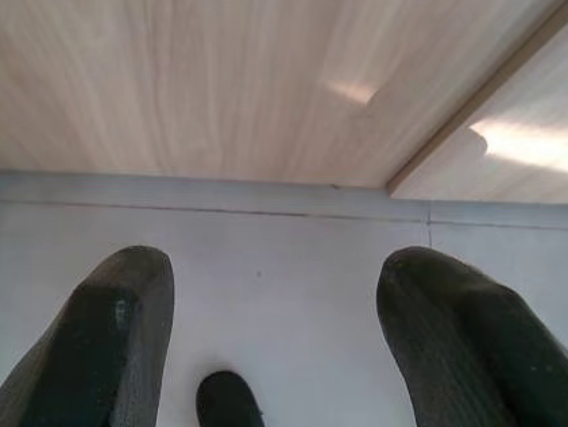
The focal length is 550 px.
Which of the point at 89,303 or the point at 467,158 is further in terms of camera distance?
the point at 467,158

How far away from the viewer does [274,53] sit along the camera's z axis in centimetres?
38.4

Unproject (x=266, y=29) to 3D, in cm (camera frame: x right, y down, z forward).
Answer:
(-1.2, -11.9, 35.4)

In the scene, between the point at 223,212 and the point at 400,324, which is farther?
the point at 223,212

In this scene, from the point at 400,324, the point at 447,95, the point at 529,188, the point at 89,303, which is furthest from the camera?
the point at 529,188

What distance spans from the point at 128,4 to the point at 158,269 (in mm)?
285

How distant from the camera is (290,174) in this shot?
0.63 m

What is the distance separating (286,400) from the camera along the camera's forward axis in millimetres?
645

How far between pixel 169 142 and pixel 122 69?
0.470 feet

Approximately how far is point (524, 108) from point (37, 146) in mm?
462

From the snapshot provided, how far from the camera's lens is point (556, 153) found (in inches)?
21.08

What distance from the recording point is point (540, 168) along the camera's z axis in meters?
0.58

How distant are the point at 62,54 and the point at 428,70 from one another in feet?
0.86

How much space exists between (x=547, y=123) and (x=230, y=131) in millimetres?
272

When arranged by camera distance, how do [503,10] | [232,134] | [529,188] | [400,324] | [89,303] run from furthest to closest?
[529,188] → [232,134] → [503,10] → [400,324] → [89,303]

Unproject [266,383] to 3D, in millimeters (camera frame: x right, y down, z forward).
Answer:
(-22, 201, 647)

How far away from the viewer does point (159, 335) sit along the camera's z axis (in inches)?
3.46

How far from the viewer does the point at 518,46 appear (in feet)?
1.23

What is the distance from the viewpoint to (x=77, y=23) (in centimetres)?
34.6

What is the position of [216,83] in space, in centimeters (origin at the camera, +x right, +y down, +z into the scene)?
(-5.3, -10.1, 42.4)

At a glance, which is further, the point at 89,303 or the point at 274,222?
the point at 274,222

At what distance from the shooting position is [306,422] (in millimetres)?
642

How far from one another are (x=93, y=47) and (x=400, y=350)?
13.61 inches
